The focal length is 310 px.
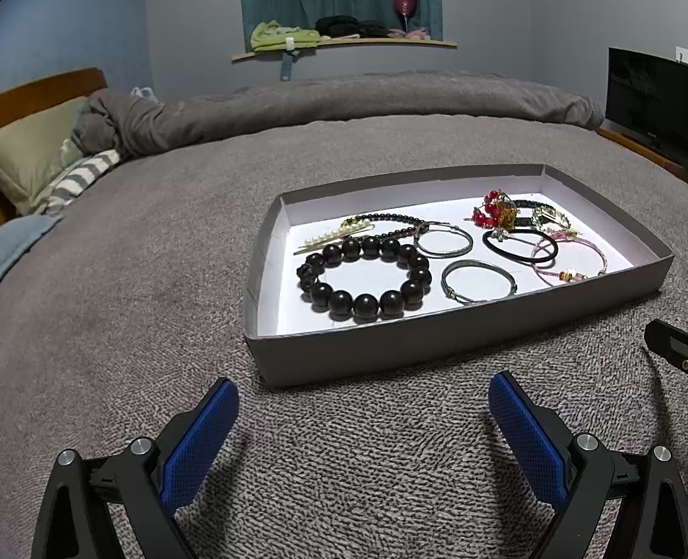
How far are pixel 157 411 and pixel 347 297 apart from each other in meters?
0.127

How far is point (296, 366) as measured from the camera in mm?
138

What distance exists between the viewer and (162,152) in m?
0.779

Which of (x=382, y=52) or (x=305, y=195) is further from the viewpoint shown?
(x=382, y=52)

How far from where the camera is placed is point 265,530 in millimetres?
88

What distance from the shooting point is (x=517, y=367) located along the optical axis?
132 mm

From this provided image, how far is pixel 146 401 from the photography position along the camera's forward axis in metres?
0.140

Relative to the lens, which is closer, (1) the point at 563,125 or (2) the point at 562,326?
(2) the point at 562,326

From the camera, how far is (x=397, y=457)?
10.9cm

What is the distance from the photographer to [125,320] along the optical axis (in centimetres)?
20.8

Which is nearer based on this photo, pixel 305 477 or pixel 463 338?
pixel 305 477

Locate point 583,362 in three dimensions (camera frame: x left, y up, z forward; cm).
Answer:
(-12.5, -4.3, 12.4)

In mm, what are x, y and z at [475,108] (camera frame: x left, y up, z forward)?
(-353, 479, 714)

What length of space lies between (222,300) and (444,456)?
0.577 ft

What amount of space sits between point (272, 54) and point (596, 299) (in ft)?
7.818

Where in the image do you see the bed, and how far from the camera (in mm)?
(111, 311), 220 mm

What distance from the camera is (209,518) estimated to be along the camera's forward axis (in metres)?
0.091

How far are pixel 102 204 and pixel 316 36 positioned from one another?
1.992 metres
